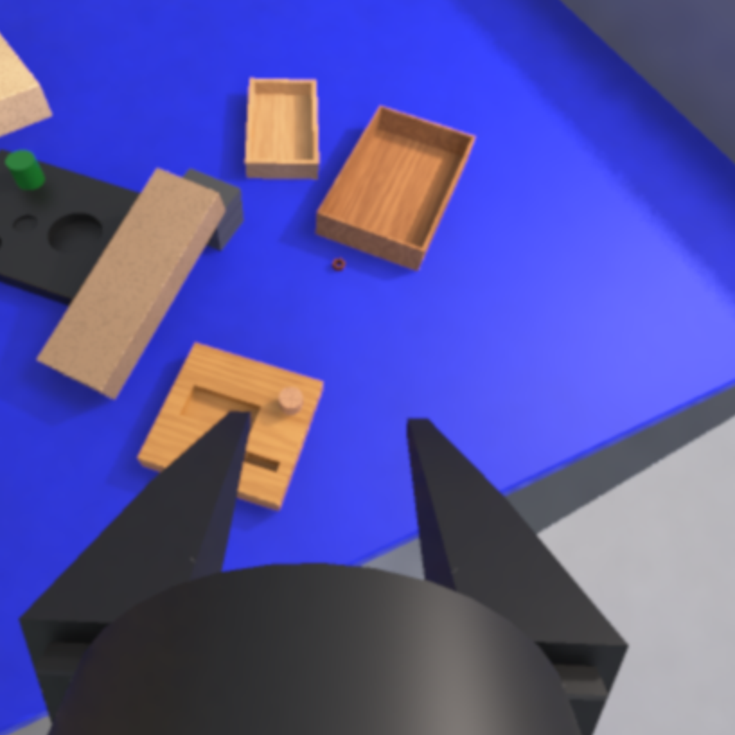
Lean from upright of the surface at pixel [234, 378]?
Approximately 90 degrees
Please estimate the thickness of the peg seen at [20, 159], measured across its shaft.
Approximately 0.022 m
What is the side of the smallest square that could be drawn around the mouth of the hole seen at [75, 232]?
Approximately 0.043 m
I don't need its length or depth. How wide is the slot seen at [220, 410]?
Approximately 0.024 m
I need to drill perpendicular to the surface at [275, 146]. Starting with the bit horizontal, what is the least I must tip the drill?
Approximately 90 degrees
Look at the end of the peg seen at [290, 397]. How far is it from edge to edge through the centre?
Approximately 0.016 m
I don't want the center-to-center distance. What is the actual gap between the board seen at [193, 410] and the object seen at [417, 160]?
Approximately 0.134 m
